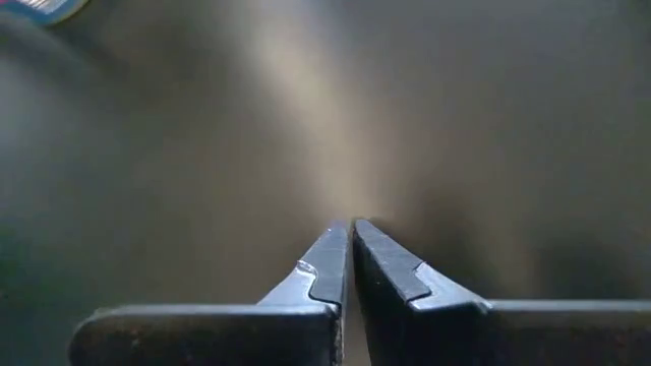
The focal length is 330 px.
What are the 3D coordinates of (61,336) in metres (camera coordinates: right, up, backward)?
(-0.130, -0.075, -0.161)

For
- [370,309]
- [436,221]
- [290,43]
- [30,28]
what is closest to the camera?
[370,309]

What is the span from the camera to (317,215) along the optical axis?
129 mm

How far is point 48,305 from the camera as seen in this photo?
16.7 centimetres

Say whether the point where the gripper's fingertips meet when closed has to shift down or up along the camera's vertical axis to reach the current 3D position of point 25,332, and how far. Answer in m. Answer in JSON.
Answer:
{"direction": "down", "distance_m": 0.059}

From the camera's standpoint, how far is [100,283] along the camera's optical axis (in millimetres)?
158

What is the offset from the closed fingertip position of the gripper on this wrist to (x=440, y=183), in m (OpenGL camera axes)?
(0.029, 0.019, -0.003)

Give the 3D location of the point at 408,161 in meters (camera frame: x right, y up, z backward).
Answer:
(0.030, 0.008, -0.120)

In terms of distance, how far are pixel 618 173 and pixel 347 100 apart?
0.296 feet

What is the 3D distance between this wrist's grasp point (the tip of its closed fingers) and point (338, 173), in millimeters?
30

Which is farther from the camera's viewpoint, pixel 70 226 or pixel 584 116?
pixel 70 226

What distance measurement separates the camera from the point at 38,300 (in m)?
0.17

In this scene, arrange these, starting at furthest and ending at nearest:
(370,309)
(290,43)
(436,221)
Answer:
(290,43) > (436,221) > (370,309)

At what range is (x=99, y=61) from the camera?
179 millimetres

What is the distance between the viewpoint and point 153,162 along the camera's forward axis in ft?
0.52

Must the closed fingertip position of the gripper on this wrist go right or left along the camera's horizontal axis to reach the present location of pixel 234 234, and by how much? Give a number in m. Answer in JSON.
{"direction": "left", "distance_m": 0.049}

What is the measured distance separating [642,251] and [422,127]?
0.236 feet

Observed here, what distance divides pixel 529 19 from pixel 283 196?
0.11 meters

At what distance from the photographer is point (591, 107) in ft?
0.33

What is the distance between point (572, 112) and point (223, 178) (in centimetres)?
13.1

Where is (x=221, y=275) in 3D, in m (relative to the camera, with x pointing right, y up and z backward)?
(-0.044, -0.039, -0.138)

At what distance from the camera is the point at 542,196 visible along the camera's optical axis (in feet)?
0.33

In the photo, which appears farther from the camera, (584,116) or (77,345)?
(584,116)

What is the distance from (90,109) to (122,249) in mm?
80

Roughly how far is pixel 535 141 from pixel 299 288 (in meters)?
0.09

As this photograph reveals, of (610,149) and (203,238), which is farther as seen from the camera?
(203,238)

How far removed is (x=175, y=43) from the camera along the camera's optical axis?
0.16 metres
